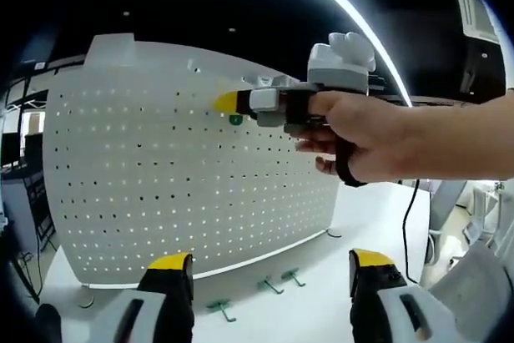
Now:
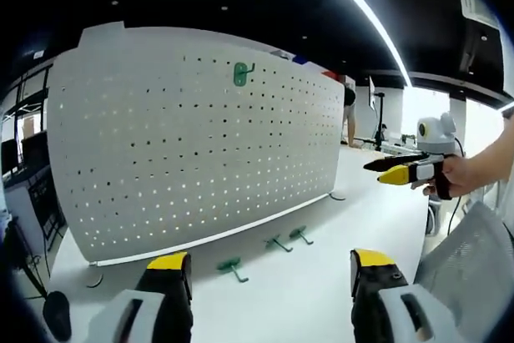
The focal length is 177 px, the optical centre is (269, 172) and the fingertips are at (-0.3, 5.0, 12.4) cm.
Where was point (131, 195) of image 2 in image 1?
[122, 214]
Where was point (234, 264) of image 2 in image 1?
[223, 304]
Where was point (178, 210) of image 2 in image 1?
[168, 235]
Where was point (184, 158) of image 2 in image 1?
[177, 183]
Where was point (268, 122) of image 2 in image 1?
[265, 149]
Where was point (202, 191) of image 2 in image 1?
[193, 218]
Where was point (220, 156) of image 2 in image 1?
[214, 184]
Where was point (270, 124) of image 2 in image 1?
[268, 152]
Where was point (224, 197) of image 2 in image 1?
[215, 225]
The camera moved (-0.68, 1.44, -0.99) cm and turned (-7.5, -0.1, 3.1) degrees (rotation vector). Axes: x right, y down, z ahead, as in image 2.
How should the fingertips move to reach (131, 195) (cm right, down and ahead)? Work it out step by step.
Match in image 1: (122, 214)
Lens distortion: too large to triangulate
Estimated depth ≈ 21.1 cm
Right of the camera ≈ -21.4 cm
Down from the camera ≈ 3.7 cm
From the fingertips = (right, down, depth) - fingertips = (-21.4, 3.7, 21.1) - (-0.3, 5.0, 12.4) = (-21.1, -1.3, 8.7) cm
Between the fingers? no
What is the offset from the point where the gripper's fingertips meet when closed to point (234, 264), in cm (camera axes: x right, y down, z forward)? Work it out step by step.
Match in image 1: (223, 304)
Lens distortion: too large to triangulate
Estimated depth ≈ 26.9 cm
Right of the camera ≈ -6.0 cm
Down from the camera ≈ 15.8 cm
From the fingertips = (right, down, depth) - fingertips = (-6.0, 15.8, 26.9) - (-0.3, 5.0, 12.4) = (-5.7, 10.8, 14.5) cm
Between the fingers? no
